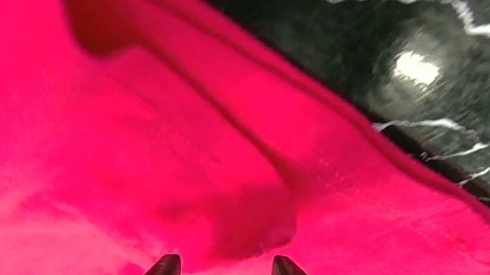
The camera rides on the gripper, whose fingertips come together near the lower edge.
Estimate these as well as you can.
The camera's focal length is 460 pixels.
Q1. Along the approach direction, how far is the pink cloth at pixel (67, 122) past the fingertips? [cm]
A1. 2.7 centimetres

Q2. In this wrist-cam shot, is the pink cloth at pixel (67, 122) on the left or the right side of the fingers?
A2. Left

